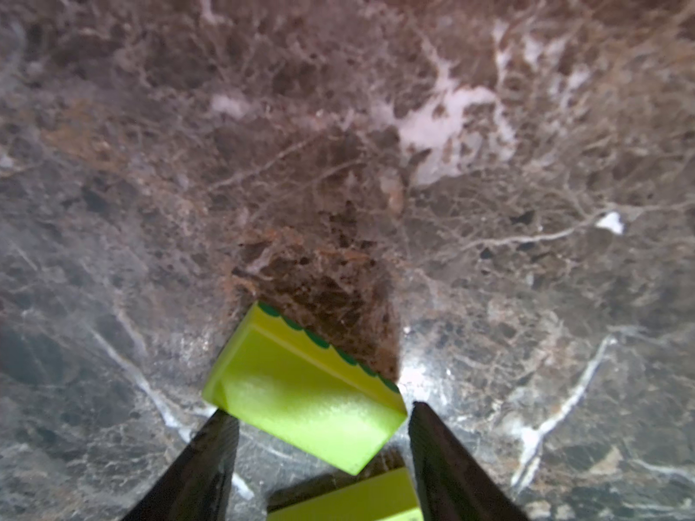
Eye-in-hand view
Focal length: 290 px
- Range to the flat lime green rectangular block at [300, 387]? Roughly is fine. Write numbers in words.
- Eighty-six millimetres
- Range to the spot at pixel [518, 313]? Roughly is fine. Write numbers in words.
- One hundred five millimetres
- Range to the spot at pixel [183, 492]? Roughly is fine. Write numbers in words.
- Fifty-nine millimetres
